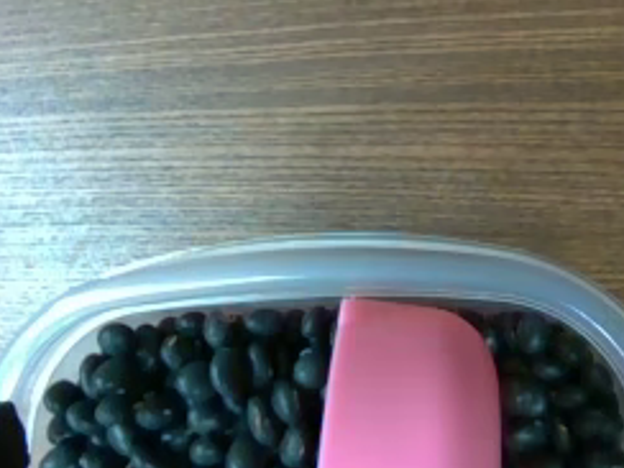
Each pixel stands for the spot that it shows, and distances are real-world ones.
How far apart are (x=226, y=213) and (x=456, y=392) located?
0.127 meters

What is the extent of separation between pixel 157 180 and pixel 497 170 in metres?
0.112

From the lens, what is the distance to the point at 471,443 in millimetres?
160

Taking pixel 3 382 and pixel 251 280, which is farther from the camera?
pixel 3 382

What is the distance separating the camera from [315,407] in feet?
0.643

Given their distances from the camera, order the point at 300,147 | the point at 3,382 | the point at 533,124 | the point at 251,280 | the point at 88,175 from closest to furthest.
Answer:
the point at 251,280 → the point at 3,382 → the point at 533,124 → the point at 300,147 → the point at 88,175

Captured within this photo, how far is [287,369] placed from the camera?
0.200m

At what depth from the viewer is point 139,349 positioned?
0.681ft

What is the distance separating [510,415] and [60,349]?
0.349 ft

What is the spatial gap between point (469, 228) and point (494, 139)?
28mm

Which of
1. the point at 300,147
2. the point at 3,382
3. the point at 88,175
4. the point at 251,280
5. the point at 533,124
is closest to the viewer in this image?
the point at 251,280

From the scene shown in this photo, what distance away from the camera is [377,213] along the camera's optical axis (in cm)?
25.3

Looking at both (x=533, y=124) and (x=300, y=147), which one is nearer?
(x=533, y=124)

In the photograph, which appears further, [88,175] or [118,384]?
[88,175]

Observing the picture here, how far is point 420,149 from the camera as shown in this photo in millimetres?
249

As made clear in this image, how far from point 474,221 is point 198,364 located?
90mm

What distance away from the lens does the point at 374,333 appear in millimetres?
168

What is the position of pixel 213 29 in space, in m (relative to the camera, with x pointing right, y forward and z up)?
(-0.032, 0.276, 0.068)

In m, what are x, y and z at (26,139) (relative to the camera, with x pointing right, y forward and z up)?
(-0.096, 0.299, 0.033)

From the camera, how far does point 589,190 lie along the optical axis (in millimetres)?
231

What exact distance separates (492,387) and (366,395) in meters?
0.027

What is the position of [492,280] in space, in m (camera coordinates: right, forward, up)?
(0.038, 0.170, -0.009)

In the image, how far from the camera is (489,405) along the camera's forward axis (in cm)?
16.6
